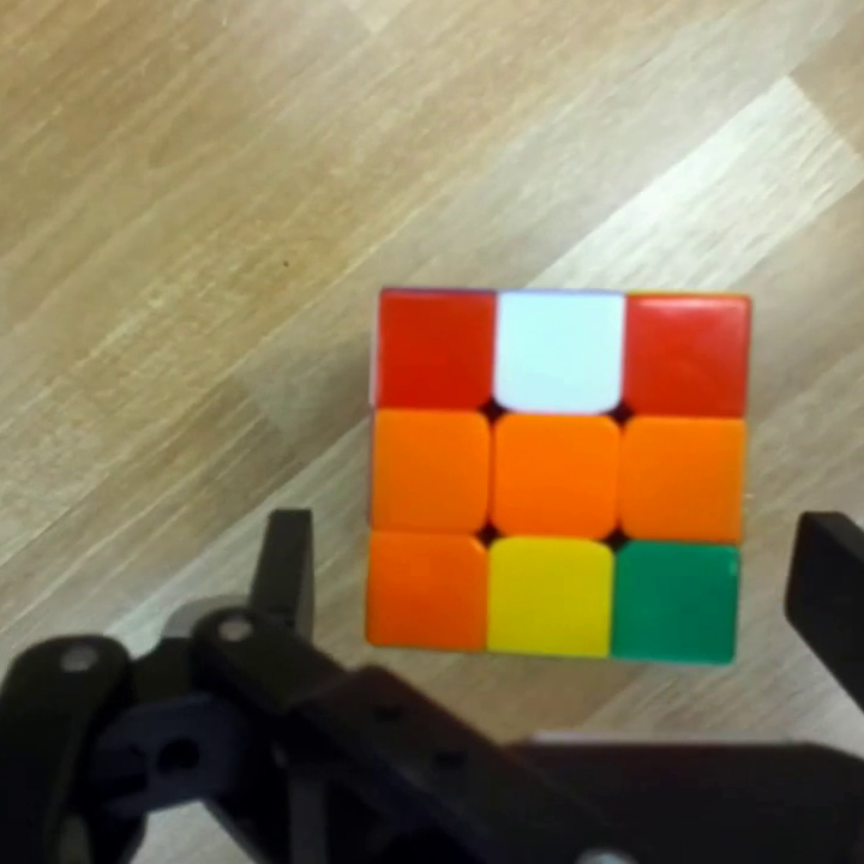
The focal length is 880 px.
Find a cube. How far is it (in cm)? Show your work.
Location: (557, 474)
Endpoints: (371, 467), (741, 479)
Size in the image = √((741 - 371)² + (479 - 467)²) = 370 px
True size ≈ 5.7 cm
Distance = focal length · true size / size in the image = 880 · 5.7 / 370 = 13.6 cm
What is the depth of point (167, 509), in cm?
19.9
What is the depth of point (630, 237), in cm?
18.8
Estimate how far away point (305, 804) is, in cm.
9.6
